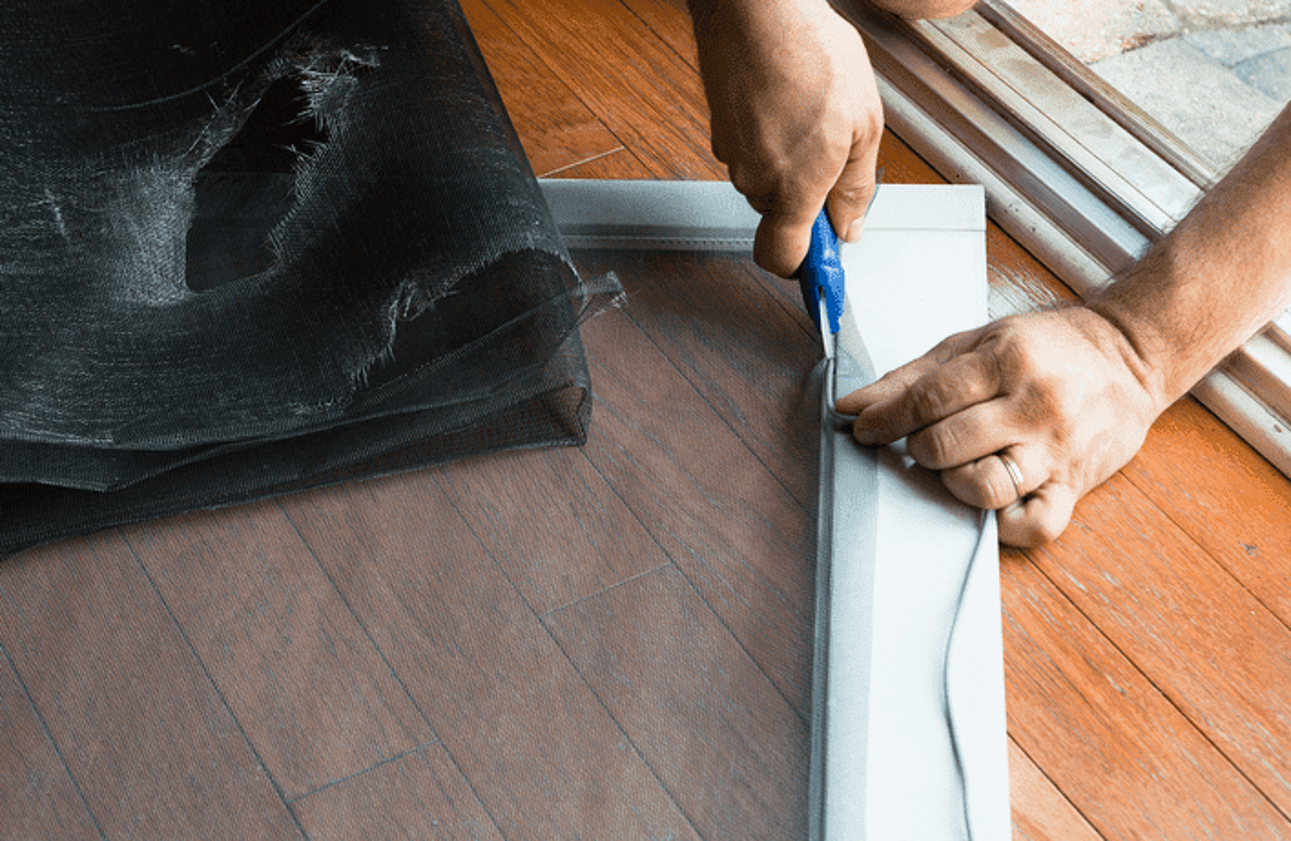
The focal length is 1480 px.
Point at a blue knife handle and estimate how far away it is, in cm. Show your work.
Pixel: (823, 274)
Endpoints: (821, 210), (823, 331)
Size in the image = sqrt((823 - 821)^2 + (331 - 210)^2) = 121 px
Real size: about 6.0 cm
Depth = focal length * real size / size in the image = 1480 * 6.0 / 121 = 73.4 cm
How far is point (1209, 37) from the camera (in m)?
0.842
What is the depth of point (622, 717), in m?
0.630
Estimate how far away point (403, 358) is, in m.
0.730
